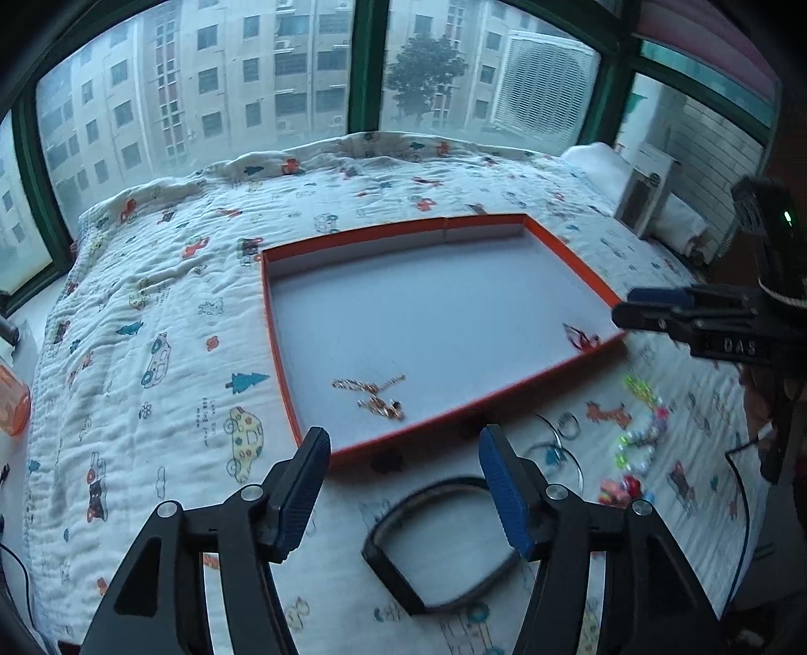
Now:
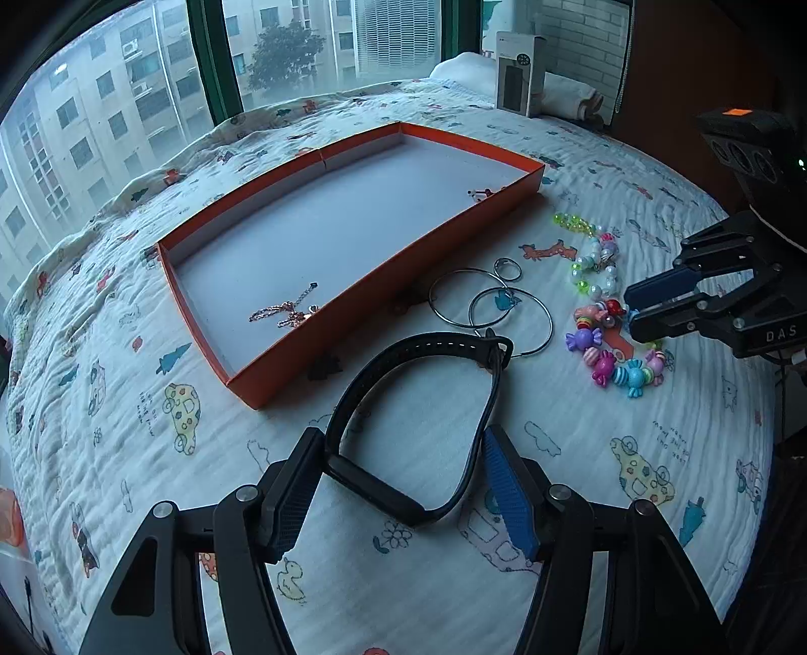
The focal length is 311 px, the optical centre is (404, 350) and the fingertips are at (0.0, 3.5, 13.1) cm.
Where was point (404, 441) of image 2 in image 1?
[428, 548]
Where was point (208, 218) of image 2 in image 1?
[319, 246]
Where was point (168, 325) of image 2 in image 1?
[250, 342]
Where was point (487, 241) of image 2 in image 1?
[562, 388]
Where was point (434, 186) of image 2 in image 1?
[538, 308]
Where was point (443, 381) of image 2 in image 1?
[477, 511]
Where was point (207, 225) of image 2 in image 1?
[316, 253]
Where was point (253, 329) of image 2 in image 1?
[334, 396]
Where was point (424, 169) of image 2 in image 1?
[532, 279]
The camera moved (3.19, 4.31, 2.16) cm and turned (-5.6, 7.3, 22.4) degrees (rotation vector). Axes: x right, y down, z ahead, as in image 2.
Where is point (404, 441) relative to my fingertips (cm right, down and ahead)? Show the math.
In image 1: (428, 548)
Lens distortion: too large to triangulate
Estimated depth ~ 13.2 cm
Right of the camera = (x - centre x) * depth / focal length = (404 - 404) * 13.2 / 311 = 0.0 cm
Down from the camera = (y - centre y) * depth / focal length = (441 - 350) * 13.2 / 311 = 3.9 cm
Offset = (right, down, depth) - fingertips = (0.0, 3.9, 13.2) - (0.0, 3.5, 13.1) = (0.0, 0.4, 0.1) cm
If I closed now, would that point be between the fingertips? yes
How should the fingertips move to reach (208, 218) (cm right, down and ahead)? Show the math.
In image 1: (319, 246)
Lens distortion: too large to triangulate
Estimated depth ~ 21.7 cm
Right of the camera ~ -17.4 cm
Down from the camera ~ -11.7 cm
Offset = (right, down, depth) - fingertips = (-17.4, -11.7, 21.7) - (0.0, 3.5, 13.1) = (-17.4, -15.2, 8.6) cm
If I closed now, would that point be between the fingertips? no
